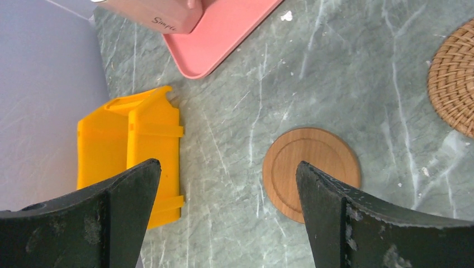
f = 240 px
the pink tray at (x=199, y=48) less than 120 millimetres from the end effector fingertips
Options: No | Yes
No
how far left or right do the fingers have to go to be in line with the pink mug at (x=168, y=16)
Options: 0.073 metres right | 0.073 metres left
0.073 metres left
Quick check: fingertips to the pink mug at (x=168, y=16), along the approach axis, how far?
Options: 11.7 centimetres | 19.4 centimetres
19.4 centimetres
